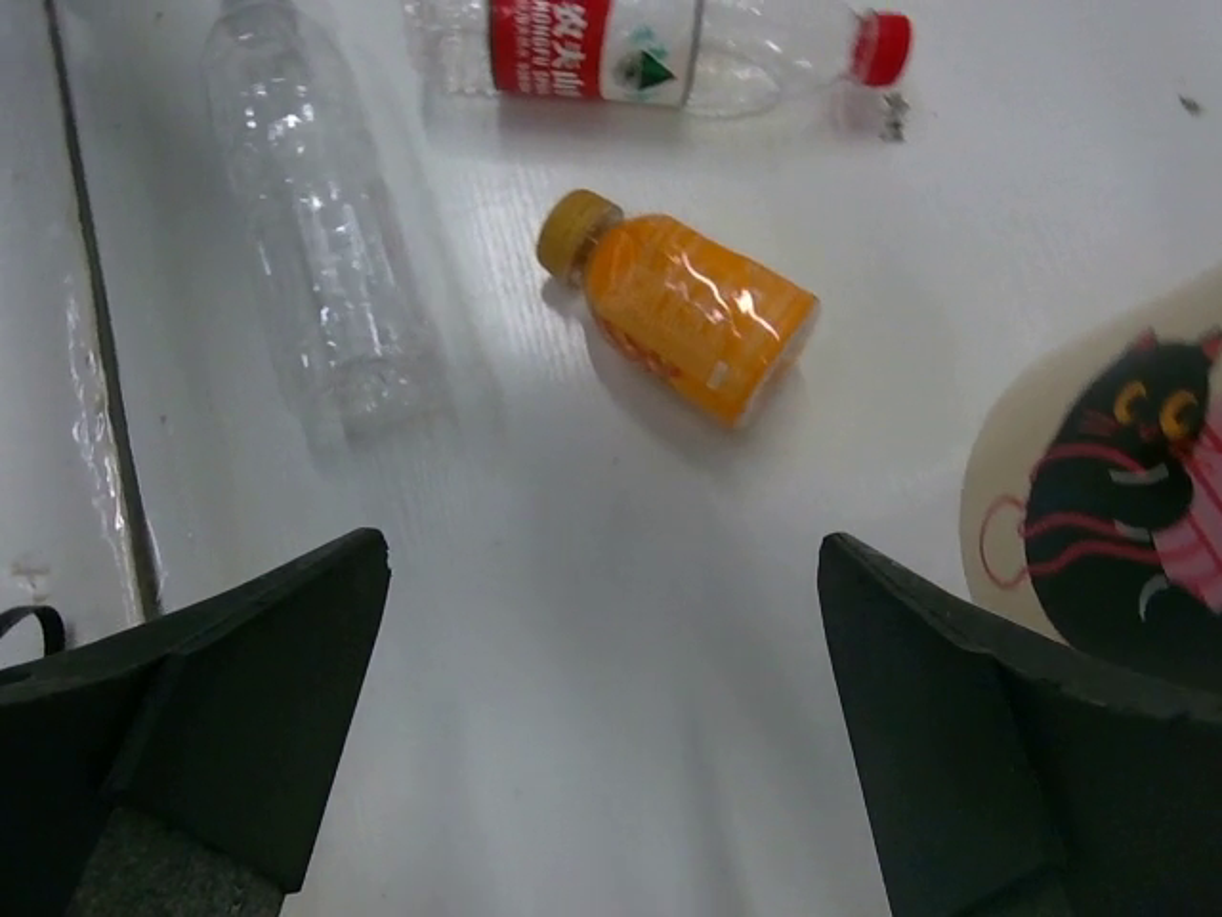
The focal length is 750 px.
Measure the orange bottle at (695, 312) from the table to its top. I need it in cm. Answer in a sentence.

Its top is 6.2cm up.

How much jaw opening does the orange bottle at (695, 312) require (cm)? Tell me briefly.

5.5cm wide.

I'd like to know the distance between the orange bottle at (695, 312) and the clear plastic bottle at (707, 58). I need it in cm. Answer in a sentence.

That's roughly 12.5cm.

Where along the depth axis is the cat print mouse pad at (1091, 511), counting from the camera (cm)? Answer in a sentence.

It's 25.5cm away.

